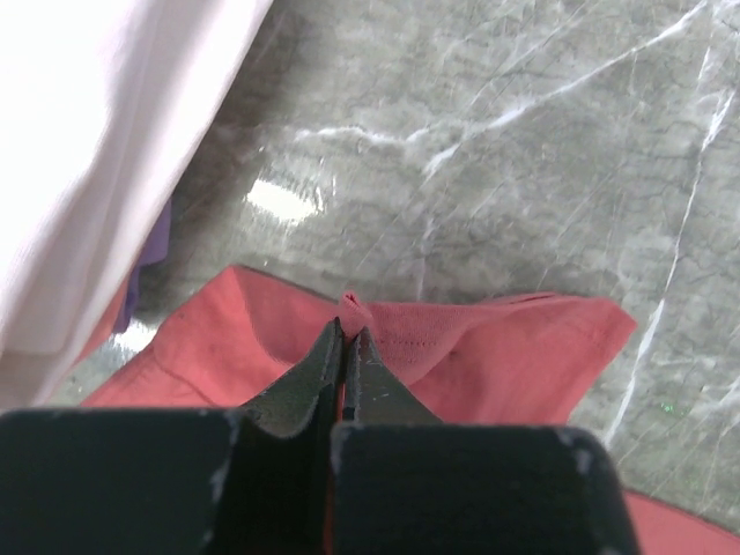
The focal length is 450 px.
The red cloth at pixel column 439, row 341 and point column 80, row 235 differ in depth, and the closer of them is point column 80, row 235.
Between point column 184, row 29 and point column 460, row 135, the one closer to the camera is point column 184, row 29.
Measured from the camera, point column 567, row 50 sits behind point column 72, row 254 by 8.3 centimetres.
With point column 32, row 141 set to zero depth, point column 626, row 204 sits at 11.6 centimetres.
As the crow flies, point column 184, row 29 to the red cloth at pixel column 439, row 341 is 15.1 centimetres.
